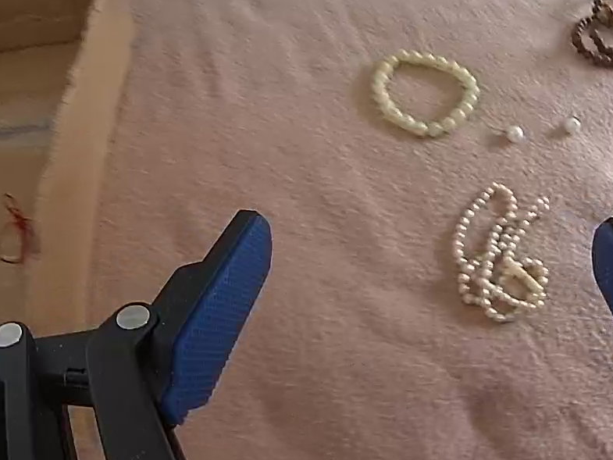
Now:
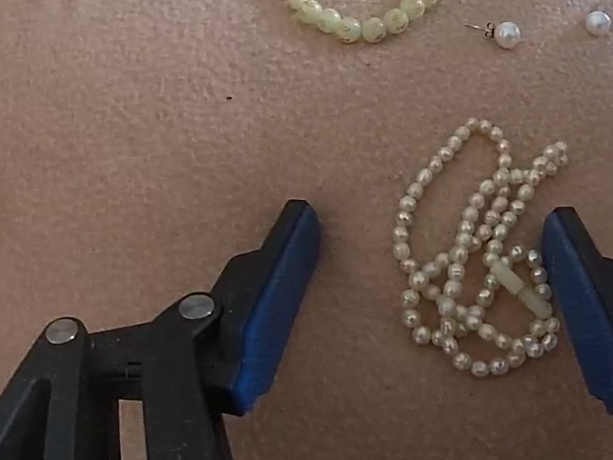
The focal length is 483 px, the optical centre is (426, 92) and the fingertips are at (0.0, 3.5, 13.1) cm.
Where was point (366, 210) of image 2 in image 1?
[437, 231]
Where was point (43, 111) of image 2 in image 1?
[213, 168]
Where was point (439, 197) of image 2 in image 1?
[477, 226]
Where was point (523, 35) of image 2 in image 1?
[524, 134]
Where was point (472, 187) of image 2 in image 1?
[495, 221]
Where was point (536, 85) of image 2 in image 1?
[531, 165]
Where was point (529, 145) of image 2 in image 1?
[527, 199]
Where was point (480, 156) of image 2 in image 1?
[499, 204]
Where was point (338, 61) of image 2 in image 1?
[414, 148]
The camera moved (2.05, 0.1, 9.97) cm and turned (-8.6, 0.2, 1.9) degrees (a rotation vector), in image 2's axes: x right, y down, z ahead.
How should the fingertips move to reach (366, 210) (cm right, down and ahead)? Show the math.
In image 1: (437, 231)
Lens distortion: small
Without the rotation = (437, 231) rotated by (8.6, -0.2, -1.9) degrees = (438, 155)
Shift in x = 438 - 366 = 72 px
Pixels from centre = 438 - 426 = 12 px
Depth = (focal length * move right - pixels from centre * move ahead) / shift = (483 * 2.05 - 12 * 9.97) / 72 = (990.15 - 119.64) / 72 = 870.51 / 72 = 12.1 cm
Right of the camera ~ -1.6 cm
Down from the camera ~ 3.1 cm
From the fingertips = (right, down, depth) - fingertips = (-1.6, 3.1, 12.1) - (0.0, 3.5, 13.1) = (-1.6, -0.4, -1.0) cm
Would the fingertips close on that exact spot? yes
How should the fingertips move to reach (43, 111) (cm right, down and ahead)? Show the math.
In image 1: (213, 168)
Lens distortion: too large to triangulate
Depth ~ 12.1 cm
Right of the camera ~ -12.6 cm
Down from the camera ~ 0.6 cm
From the fingertips = (right, down, depth) - fingertips = (-12.6, 0.6, 12.1) - (0.0, 3.5, 13.1) = (-12.6, -2.9, -1.0) cm
Would the fingertips close on that exact spot? no
